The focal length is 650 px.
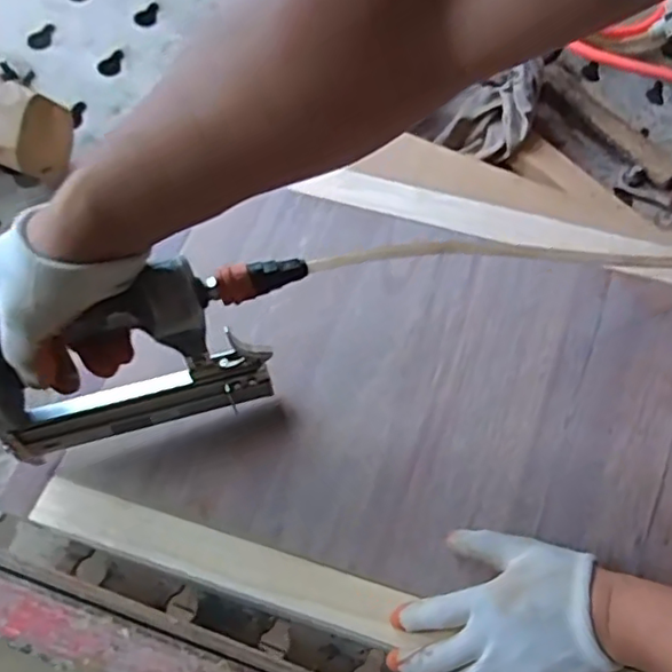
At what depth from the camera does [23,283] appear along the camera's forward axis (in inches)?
15.98

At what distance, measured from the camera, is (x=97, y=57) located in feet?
2.893

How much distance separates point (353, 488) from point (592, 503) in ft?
0.620

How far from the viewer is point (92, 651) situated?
0.435 m

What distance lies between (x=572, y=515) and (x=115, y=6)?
814 mm

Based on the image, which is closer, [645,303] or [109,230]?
[109,230]

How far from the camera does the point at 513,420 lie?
526 millimetres

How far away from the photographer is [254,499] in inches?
20.11

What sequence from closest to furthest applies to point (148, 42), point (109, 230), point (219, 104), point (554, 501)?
point (219, 104), point (109, 230), point (554, 501), point (148, 42)

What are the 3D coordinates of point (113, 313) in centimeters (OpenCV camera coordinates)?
(-14.1, -0.8, 45.2)

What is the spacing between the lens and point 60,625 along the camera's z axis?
0.446 meters

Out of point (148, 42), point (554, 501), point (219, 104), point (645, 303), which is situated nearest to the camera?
point (219, 104)

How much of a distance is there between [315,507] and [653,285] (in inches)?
13.92

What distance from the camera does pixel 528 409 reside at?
530 millimetres

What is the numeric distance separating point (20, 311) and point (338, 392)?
0.247 m

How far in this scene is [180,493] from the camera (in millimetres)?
527

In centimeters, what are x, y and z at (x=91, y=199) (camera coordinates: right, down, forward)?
(-12.9, -6.6, 39.3)

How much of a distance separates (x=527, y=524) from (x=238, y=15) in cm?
36.6

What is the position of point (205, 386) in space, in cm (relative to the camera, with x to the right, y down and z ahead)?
(-9.9, 4.6, 52.5)

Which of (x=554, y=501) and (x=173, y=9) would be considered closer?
(x=554, y=501)

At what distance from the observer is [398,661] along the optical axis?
16.75 inches

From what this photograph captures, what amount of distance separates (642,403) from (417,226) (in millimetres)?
268

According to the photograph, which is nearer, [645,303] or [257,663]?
[257,663]
